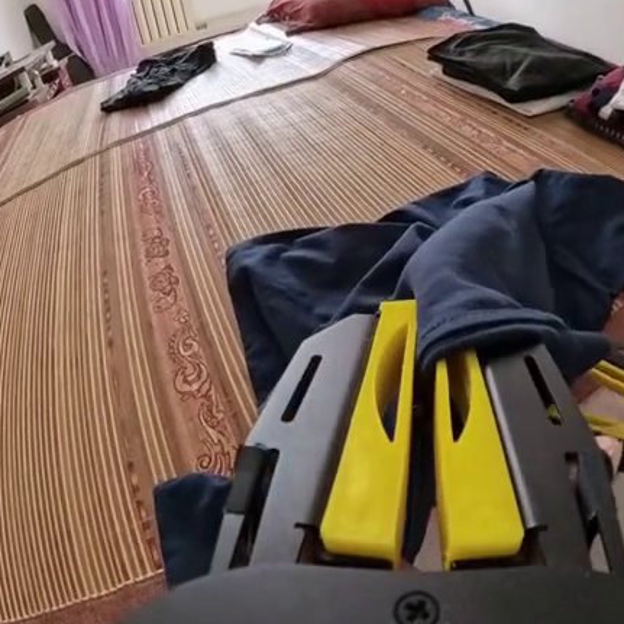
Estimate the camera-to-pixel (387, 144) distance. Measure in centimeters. 86.9 cm from the camera.
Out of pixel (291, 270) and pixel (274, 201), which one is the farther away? It would be pixel (274, 201).
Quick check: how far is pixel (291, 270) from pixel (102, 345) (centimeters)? roughly 34.9 cm
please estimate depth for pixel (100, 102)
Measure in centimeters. About 152.5 cm from the camera.
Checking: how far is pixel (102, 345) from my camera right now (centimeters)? It's roughly 65.1 cm from the lens.
